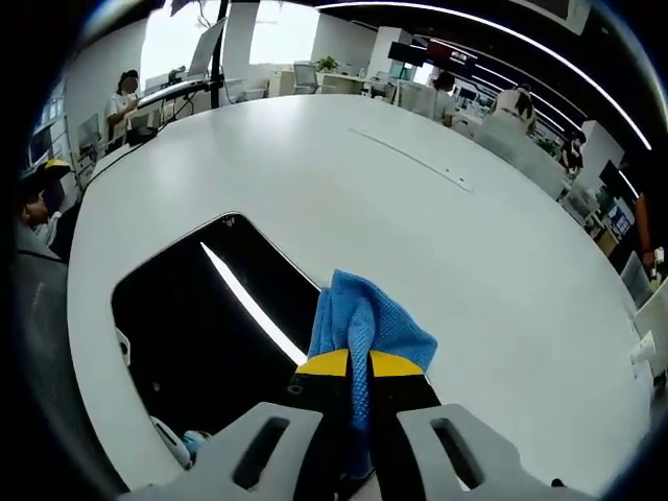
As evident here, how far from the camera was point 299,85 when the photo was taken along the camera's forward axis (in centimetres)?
236.2

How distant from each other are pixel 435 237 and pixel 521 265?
0.474 feet

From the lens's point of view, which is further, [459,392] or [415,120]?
[415,120]

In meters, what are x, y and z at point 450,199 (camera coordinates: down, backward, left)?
(-0.076, -0.293, -0.155)

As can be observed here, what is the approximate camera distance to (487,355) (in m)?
0.138

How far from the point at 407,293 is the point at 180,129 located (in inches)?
24.01

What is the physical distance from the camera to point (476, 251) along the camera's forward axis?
224 mm

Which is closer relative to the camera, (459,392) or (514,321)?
(459,392)

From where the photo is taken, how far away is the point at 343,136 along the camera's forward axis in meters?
0.395

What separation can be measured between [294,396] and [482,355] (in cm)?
15.3

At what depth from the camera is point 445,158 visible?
0.435 m

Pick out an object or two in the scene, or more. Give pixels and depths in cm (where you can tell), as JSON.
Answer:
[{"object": "mirror", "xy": [209, 324]}, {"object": "blue cleaning cloth", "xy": [365, 329], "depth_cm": 11.4}]

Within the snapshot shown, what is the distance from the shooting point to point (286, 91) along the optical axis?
334.2 cm

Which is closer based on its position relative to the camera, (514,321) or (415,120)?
(514,321)

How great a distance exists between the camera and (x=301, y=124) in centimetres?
41.4

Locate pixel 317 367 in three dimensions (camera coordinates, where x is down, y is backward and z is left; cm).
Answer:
(5.2, -8.6, 1.3)

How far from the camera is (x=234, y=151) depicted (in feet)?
0.954

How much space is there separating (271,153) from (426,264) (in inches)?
10.52
